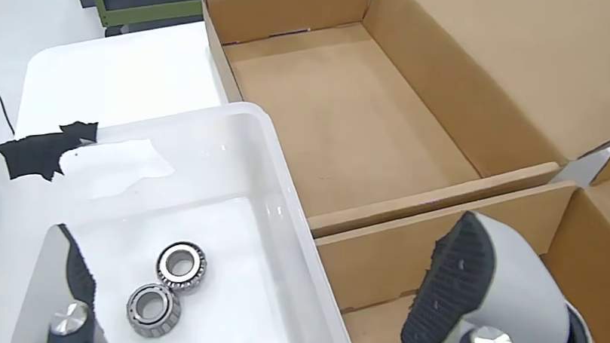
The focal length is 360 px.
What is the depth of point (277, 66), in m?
0.411
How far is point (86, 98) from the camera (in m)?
0.402
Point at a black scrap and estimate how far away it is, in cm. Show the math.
Location: (43, 151)
Endpoints: (7, 167), (96, 141)
Size in pixels = sqrt((96 - 7)^2 + (167 - 141)^2) = 93 px
True size ≈ 6.3 cm
Distance = focal length * true size / size in pixels = 360 * 6.3 / 93 = 24.4 cm
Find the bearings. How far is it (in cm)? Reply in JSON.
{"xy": [154, 309], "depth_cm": 26.3}
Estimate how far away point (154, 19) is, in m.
1.362
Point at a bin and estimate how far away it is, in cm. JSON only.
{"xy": [287, 185], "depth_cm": 21.3}
